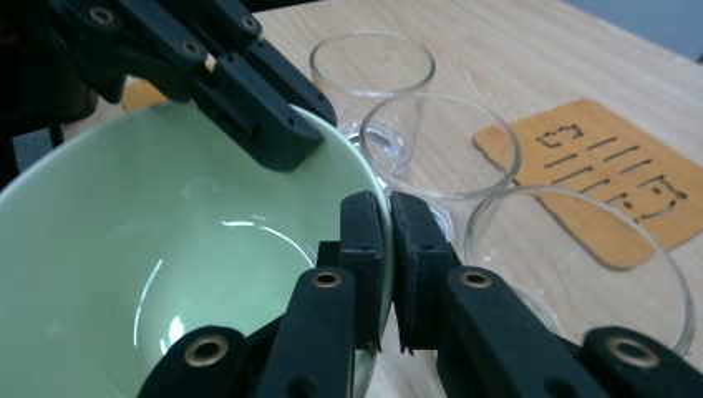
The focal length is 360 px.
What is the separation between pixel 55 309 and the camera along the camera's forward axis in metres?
0.12

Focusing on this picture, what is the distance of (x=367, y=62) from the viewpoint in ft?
0.79

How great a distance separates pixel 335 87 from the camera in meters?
0.19

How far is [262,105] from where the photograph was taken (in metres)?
0.12

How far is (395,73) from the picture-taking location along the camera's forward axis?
0.24m

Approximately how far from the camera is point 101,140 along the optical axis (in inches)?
5.22

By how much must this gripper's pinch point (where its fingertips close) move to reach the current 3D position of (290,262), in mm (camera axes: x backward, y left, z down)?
(-53, 36, 23)

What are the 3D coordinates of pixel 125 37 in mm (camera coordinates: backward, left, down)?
(-108, 68, -49)

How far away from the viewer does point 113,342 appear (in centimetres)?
13.2

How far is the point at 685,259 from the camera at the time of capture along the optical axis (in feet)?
0.74

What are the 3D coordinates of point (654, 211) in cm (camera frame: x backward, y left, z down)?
(-24.5, -20.9, 0.9)

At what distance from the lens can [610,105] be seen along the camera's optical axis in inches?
13.06

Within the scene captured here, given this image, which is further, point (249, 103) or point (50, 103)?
point (50, 103)

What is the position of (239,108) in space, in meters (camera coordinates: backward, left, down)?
(-0.118, 0.036, -0.030)

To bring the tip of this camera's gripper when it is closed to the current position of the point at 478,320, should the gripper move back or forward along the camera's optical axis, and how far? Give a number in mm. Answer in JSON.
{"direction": "back", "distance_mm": 55}

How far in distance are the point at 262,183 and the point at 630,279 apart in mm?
221

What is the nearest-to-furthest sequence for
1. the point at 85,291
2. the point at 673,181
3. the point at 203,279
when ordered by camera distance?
1. the point at 85,291
2. the point at 203,279
3. the point at 673,181

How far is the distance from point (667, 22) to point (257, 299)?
65.07 inches

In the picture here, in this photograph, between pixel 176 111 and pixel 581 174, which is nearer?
pixel 176 111

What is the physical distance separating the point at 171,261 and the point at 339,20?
372 millimetres

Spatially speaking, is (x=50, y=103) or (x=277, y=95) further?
(x=50, y=103)

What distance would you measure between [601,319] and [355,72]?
0.21m

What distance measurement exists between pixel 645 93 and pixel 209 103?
16.05 inches

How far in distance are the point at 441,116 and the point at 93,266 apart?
0.17m

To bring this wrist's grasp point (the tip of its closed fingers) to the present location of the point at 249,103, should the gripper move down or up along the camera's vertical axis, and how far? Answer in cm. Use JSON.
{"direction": "up", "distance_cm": 3.7}

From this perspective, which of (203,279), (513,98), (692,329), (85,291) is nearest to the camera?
(85,291)

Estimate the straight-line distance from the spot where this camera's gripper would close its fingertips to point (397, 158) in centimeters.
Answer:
11.4
